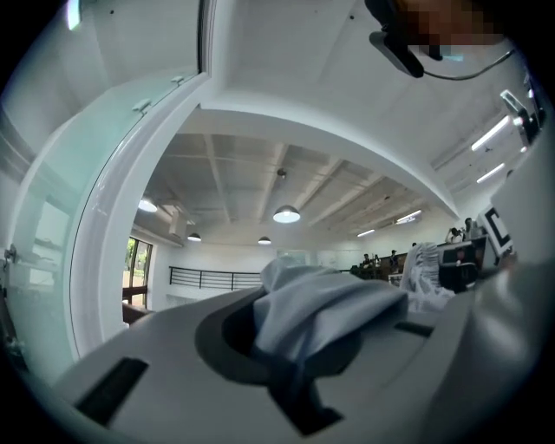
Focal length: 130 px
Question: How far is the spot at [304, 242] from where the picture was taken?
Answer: 631.9 cm

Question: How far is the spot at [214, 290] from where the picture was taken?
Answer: 475.0 cm

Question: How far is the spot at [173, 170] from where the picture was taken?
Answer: 249.4 cm

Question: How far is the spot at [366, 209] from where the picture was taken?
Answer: 479.6 cm

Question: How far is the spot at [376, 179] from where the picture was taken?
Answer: 324.2 cm

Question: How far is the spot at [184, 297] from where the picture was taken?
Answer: 414.0 cm

